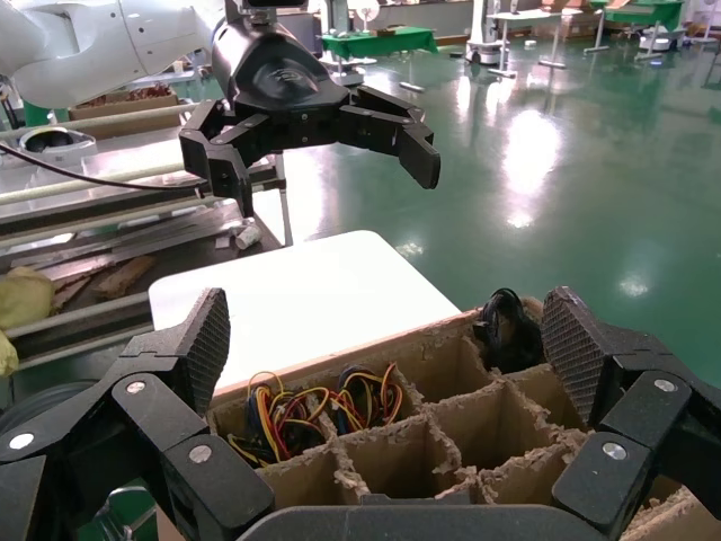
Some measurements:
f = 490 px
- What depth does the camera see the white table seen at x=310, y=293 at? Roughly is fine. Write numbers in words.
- one hundred six centimetres
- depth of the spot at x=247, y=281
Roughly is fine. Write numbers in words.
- one hundred ten centimetres
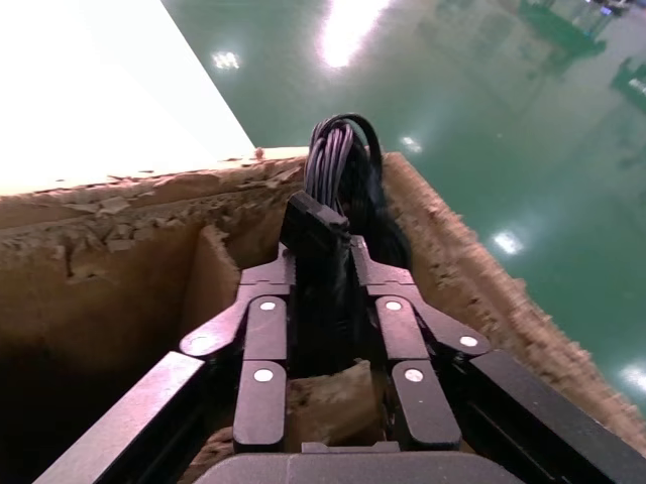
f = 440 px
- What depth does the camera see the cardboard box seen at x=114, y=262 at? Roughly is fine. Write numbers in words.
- sixteen centimetres
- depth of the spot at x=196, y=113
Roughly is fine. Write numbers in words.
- fifty-nine centimetres
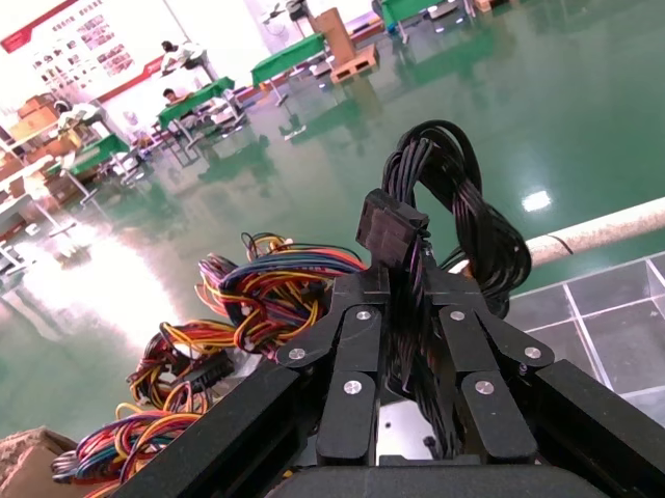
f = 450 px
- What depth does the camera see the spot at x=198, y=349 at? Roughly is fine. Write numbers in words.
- thirty-seven centimetres
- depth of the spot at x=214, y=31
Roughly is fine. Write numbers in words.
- five hundred seventy-eight centimetres
